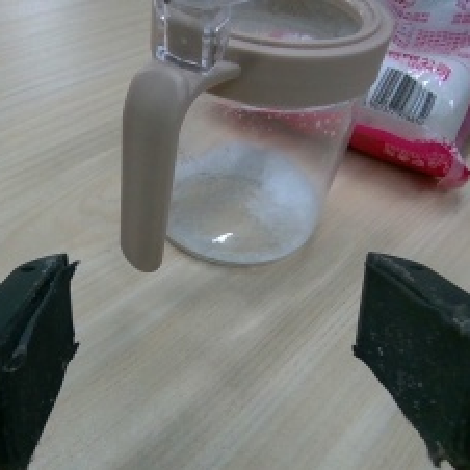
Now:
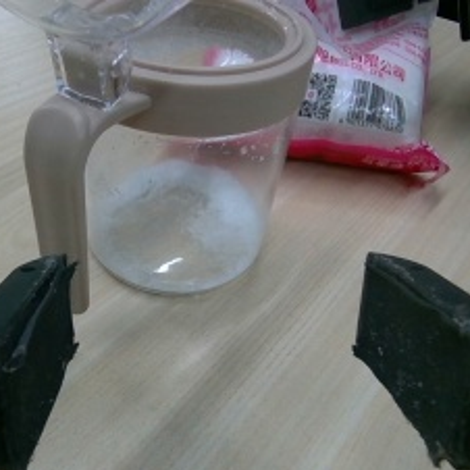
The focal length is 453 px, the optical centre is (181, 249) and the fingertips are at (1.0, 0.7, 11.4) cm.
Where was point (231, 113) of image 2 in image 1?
[312, 84]
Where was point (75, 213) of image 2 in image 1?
[165, 174]
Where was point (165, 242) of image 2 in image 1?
[224, 216]
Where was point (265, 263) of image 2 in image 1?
[318, 242]
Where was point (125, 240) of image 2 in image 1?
[187, 211]
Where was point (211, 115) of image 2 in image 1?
[293, 85]
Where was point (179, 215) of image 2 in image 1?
[237, 192]
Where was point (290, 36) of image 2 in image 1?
[366, 19]
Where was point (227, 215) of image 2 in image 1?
[282, 195]
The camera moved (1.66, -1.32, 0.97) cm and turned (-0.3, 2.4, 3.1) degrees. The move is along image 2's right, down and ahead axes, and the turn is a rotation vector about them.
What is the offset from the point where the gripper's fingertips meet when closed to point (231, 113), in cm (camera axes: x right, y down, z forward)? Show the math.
Match in image 1: (312, 84)
Lens distortion: small
Without the rotation = (312, 84) rotated by (0.3, -2.4, -3.1) degrees = (283, 77)
Disparity in x = 283 - 231 = 52 px
Pixels from centre = 283 - 181 = 102 px
Depth = (focal length * move right - pixels from centre * move ahead) / disparity = (453 * 1.66 - 102 * 0.97) / 52 = (751.98 - 98.94) / 52 = 653.04 / 52 = 12.6 cm
Right of the camera = (x - centre x) * depth / focal length = (231 - 181) * 12.6 / 453 = 1.4 cm
Down from the camera = (y - centre y) * depth / focal length = (113 - 249) * 12.6 / 453 = -3.8 cm
Offset = (right, down, depth) - fingertips = (1.4, -3.8, 12.6) - (1.0, 0.7, 11.4) = (0.4, -4.5, 1.2) cm
Between the fingers? no
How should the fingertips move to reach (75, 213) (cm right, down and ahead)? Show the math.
Match in image 1: (165, 174)
Lens distortion: small
Without the rotation = (165, 174) rotated by (0.3, -2.4, -3.1) degrees = (142, 173)
Disparity in x = 142 - 75 = 67 px
Pixels from centre = 142 - 181 = -39 px
Depth = (focal length * move right - pixels from centre * move ahead) / disparity = (453 * 1.66 - (-39) * 0.97) / 67 = (751.98 - (-37.83)) / 67 = 789.81 / 67 = 11.8 cm
Right of the camera = (x - centre x) * depth / focal length = (75 - 181) * 11.8 / 453 = -2.8 cm
Down from the camera = (y - centre y) * depth / focal length = (213 - 249) * 11.8 / 453 = -0.9 cm
Offset = (right, down, depth) - fingertips = (-2.8, -0.9, 11.8) - (1.0, 0.7, 11.4) = (-3.8, -1.6, 0.4) cm
Between the fingers? maybe
